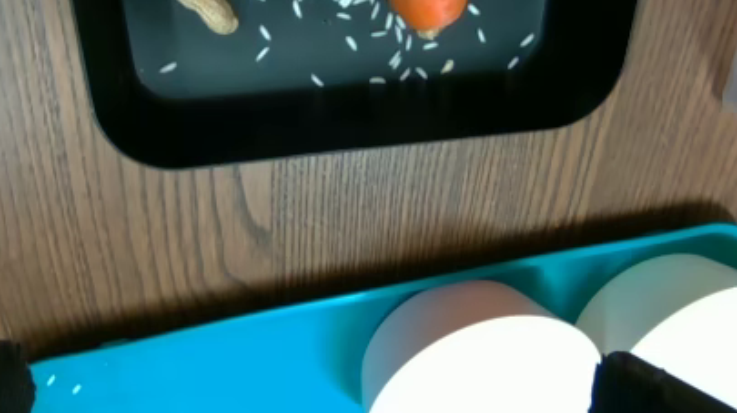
**Question:** I want to touch the big teal serving tray at column 201, row 381. How should I move, in my own frame? Give it in centimeters. Digits only. Count right and down and forward as positive.
**Answer:** -5.5, +15.2, +14.4

**Question:** For the next grasp on the shallow black rectangular tray at column 348, row 135, shift left or shift right?
**Answer:** right

**Question:** How far forward is the shallow black rectangular tray at column 348, row 135, measured from the fingertips along where the gripper points? Give it in centimeters. Digits only.
**Answer:** 12.9

